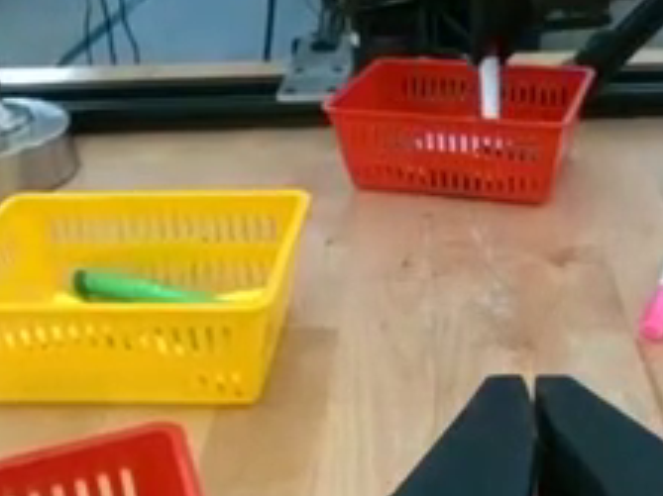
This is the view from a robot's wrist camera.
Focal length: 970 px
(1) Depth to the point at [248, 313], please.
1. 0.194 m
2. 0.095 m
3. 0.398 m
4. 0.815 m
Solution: 3
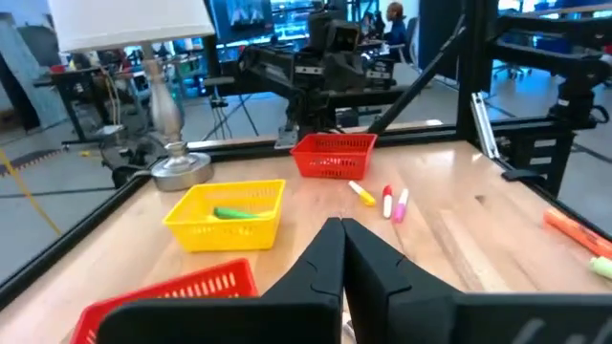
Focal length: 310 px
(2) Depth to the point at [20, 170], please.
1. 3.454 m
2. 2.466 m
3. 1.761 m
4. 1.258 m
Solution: 1
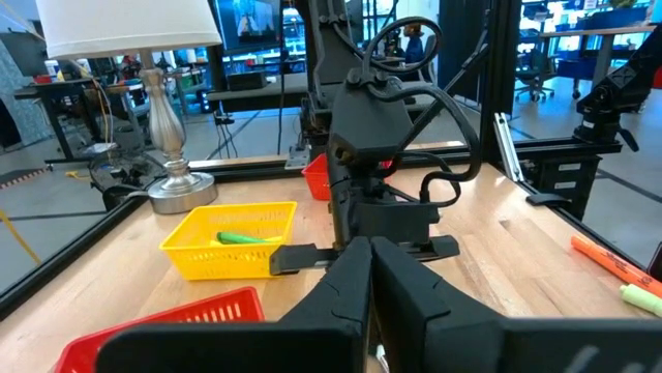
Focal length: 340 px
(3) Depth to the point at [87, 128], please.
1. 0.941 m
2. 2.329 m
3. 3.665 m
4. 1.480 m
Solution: 3
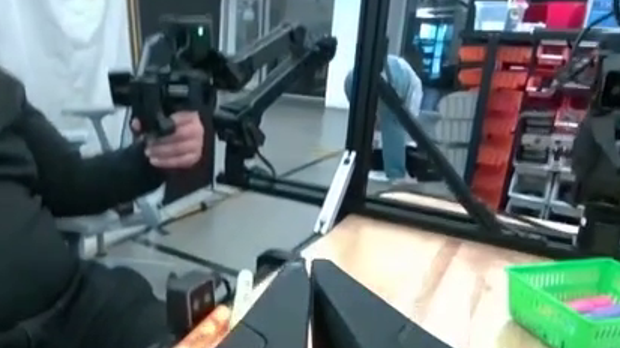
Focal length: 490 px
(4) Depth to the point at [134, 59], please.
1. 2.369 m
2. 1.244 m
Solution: 1
